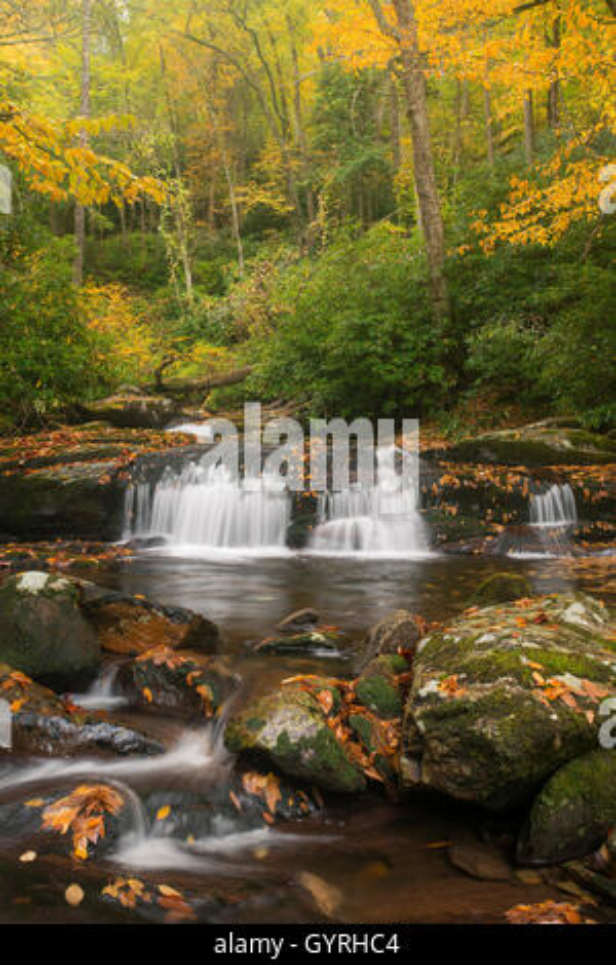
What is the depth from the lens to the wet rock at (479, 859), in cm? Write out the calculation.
Edges: (448, 858), (509, 864)
Physical size across the view ~ 28.2 cm
Size in the image = sqrt((509 - 448)**2 + (864 - 858)**2) = 61 px
Focal length ~ 620 px
Distance from the camera = focal length * physical size / size in the image = 620 * 28.2 / 61 = 286.6 cm
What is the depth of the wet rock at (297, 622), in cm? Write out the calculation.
Edges: (276, 629), (318, 615)
Physical size across the view ~ 42.1 cm
Size in the image = sqrt((318 - 276)**2 + (629 - 615)**2) = 44 px
Distance from the camera = focal length * physical size / size in the image = 620 * 42.1 / 44 = 593.2 cm
